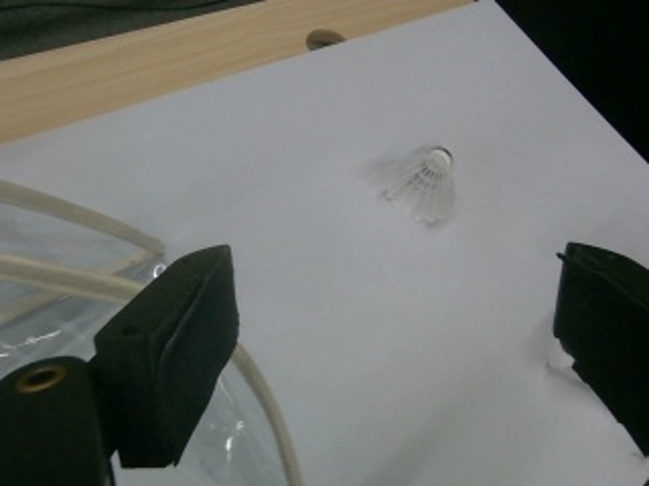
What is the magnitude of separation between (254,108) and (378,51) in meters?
0.164

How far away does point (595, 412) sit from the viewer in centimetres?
35.5

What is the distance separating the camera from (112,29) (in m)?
1.252

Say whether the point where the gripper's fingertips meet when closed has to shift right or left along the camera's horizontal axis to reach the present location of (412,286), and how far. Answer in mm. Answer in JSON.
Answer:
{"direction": "right", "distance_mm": 58}

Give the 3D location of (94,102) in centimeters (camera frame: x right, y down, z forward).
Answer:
(-20.6, -12.7, 40.8)

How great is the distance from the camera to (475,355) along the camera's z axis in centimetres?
35.6

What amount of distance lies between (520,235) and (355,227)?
0.165m

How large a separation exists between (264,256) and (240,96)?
163 mm

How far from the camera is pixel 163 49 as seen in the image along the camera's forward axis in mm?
448

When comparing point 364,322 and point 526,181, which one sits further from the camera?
point 526,181

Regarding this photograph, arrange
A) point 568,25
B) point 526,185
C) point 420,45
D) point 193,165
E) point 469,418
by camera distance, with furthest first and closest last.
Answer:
point 568,25 > point 420,45 > point 526,185 > point 193,165 > point 469,418

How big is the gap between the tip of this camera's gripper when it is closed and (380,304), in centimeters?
25.2

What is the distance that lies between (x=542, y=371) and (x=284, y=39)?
16.72 inches

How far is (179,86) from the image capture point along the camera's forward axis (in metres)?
0.434

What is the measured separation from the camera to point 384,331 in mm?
350

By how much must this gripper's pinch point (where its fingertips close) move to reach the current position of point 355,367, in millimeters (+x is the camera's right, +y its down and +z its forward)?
(7, 88, 222)

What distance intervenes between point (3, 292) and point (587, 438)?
17.73 inches

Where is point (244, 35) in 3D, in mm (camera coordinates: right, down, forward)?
(-85, -223, 478)

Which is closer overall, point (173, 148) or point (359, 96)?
point (173, 148)

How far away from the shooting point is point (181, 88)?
43.3 cm

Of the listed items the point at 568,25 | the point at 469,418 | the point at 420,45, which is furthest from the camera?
the point at 568,25

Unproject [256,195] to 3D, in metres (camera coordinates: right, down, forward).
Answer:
(-0.057, -0.040, 0.379)

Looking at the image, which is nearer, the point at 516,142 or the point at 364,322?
the point at 364,322

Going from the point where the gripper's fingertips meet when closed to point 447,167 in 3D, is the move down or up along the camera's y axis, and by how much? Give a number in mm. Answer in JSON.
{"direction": "up", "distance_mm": 79}

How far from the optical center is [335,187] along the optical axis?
39.8 cm

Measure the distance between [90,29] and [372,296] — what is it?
4.186 feet

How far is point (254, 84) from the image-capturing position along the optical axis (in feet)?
1.399
